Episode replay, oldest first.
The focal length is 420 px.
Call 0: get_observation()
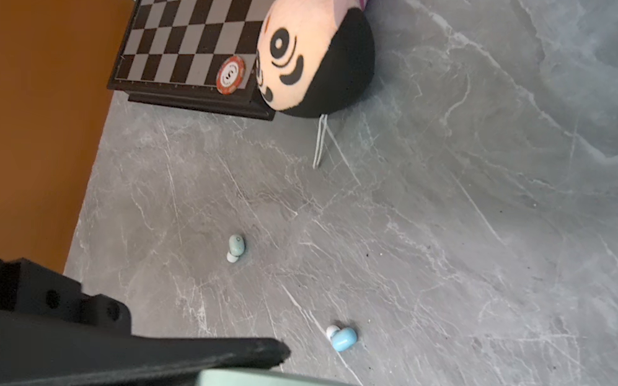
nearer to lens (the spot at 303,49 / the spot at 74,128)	The spot at 303,49.
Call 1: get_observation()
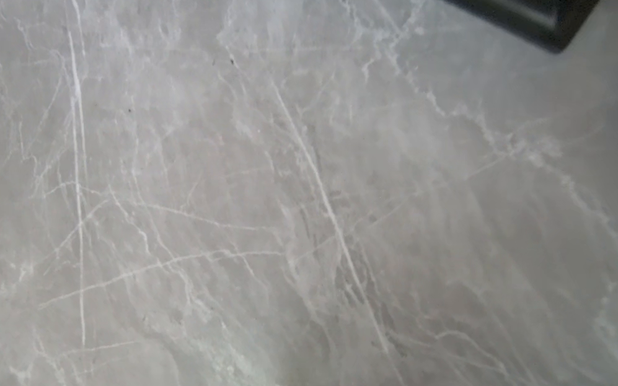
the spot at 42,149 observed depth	6.6 inches.
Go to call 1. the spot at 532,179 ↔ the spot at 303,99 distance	2.8 inches.
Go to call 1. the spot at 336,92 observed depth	5.5 inches.
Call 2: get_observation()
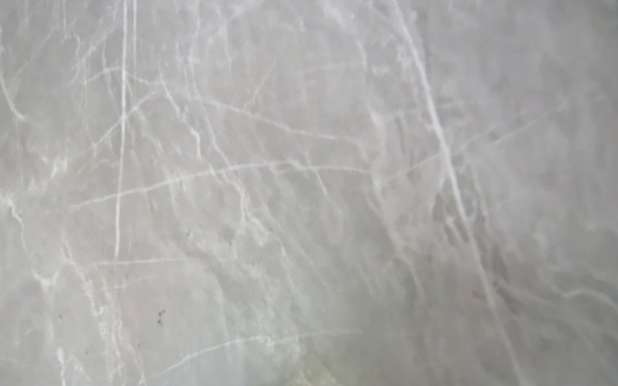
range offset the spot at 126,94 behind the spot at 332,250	1.3 inches.
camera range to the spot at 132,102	5.4 inches.
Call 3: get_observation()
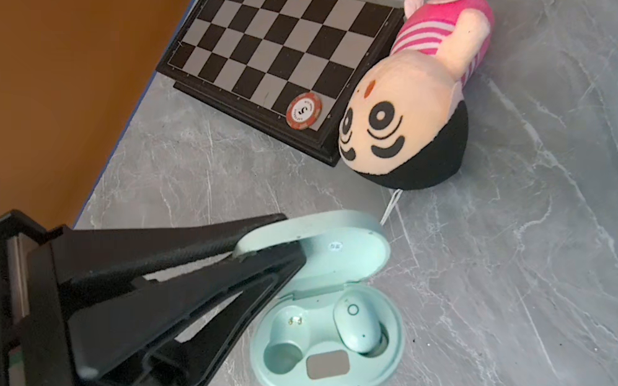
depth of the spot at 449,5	15.1 inches.
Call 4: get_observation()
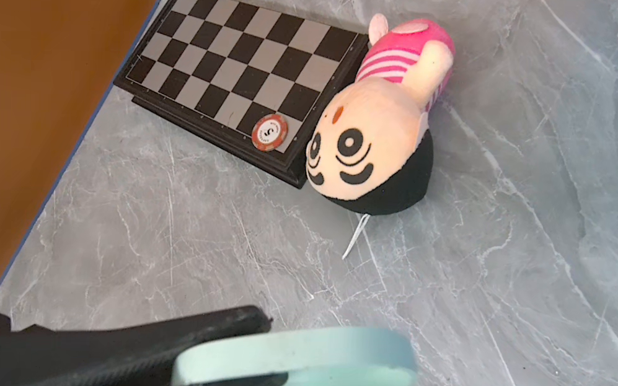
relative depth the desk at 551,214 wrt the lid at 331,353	10.5 inches.
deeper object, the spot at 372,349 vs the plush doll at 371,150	The plush doll at 371,150.
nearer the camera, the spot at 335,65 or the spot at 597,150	The spot at 597,150.
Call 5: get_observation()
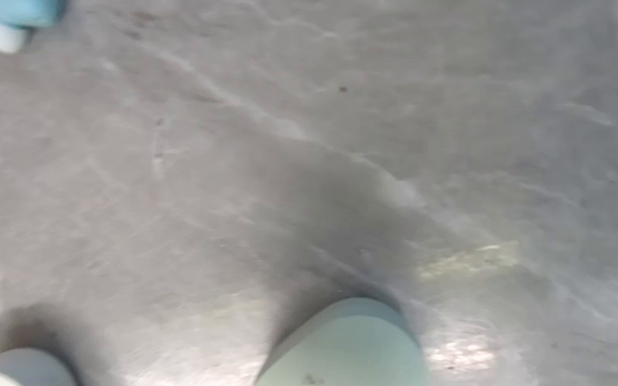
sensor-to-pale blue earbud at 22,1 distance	5.2 inches.
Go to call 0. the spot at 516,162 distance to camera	12.2 inches.
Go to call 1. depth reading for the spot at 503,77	4.9 inches.
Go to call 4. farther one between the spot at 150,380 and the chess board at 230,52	The chess board at 230,52.
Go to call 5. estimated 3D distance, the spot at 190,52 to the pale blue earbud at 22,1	2.0 inches.
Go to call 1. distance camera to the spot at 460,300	4.5 inches.
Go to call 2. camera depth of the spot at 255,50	5.0 inches.
